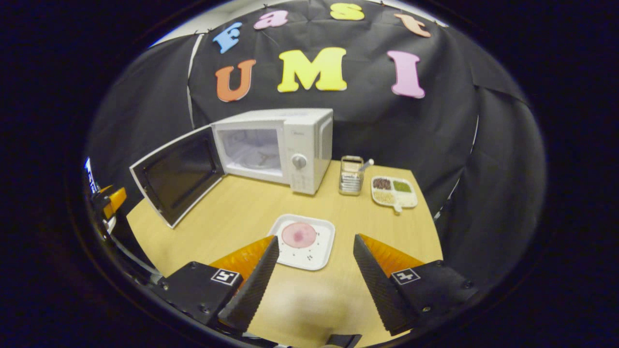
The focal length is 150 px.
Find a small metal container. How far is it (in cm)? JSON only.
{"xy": [351, 177], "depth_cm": 50.3}
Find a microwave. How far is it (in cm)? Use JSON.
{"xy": [269, 145], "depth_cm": 61.9}
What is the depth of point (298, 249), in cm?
30.9
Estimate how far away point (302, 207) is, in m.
0.45
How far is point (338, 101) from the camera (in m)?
0.67
